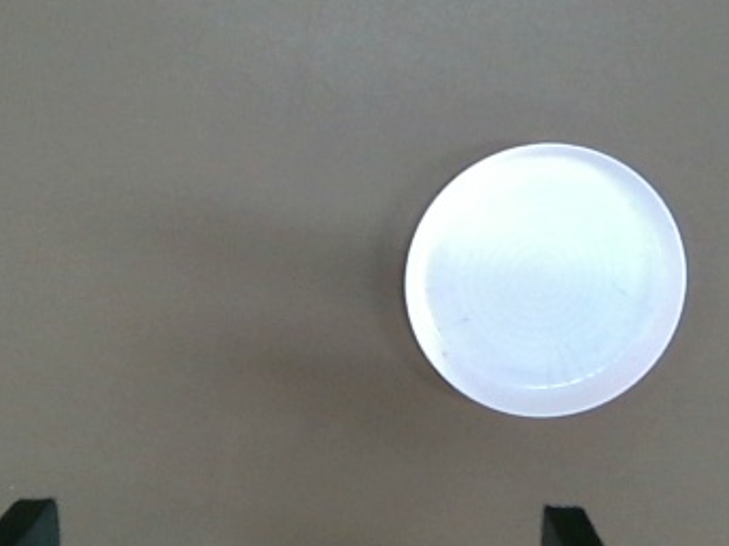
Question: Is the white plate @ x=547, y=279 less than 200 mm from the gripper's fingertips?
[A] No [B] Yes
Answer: A

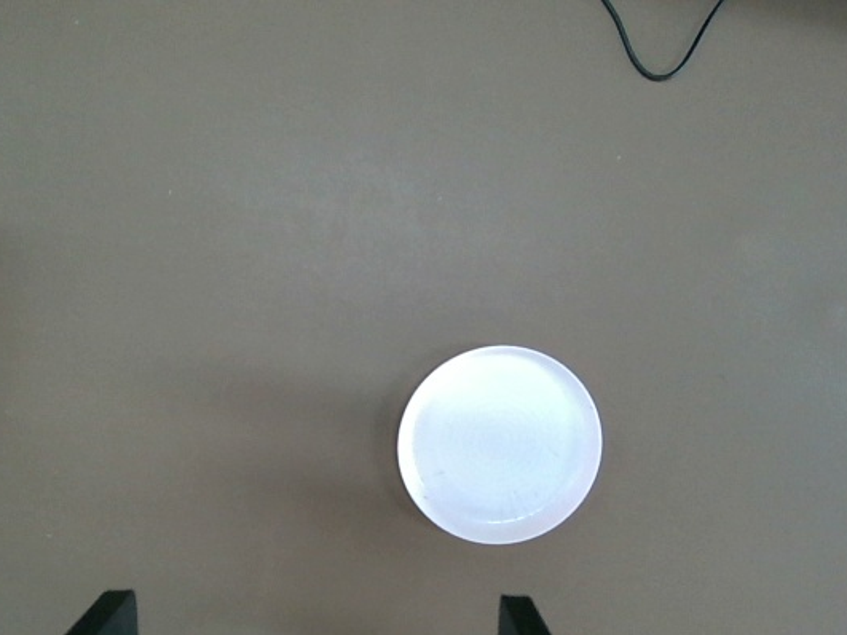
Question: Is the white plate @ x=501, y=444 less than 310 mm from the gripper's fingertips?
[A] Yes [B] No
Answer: B

